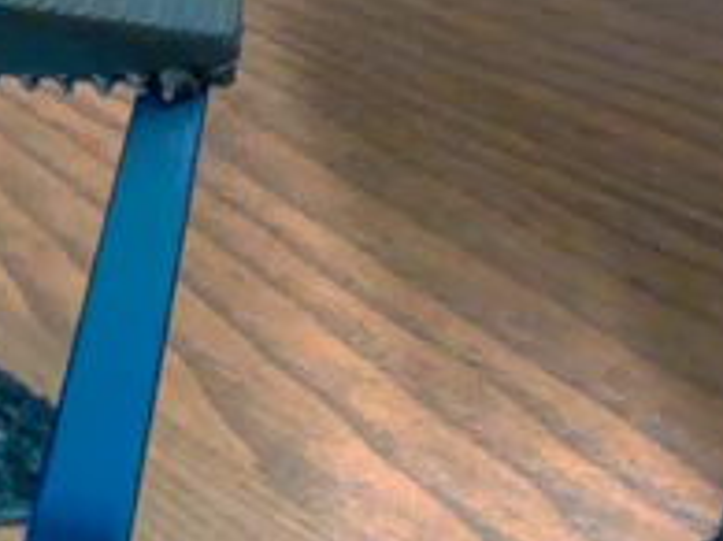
The spot at pixel [368, 346] has a depth from the camera of 28.6cm.
Out of the spot at pixel [643, 290] and the spot at pixel [287, 235], the one further from the camera is the spot at pixel [287, 235].
For the spot at pixel [565, 150] versus the spot at pixel [139, 427], closer to the camera is the spot at pixel [139, 427].
The spot at pixel [298, 450] sits 28.3cm from the camera.
The spot at pixel [368, 346] and the spot at pixel [287, 235] sit about 3.8cm from each other.
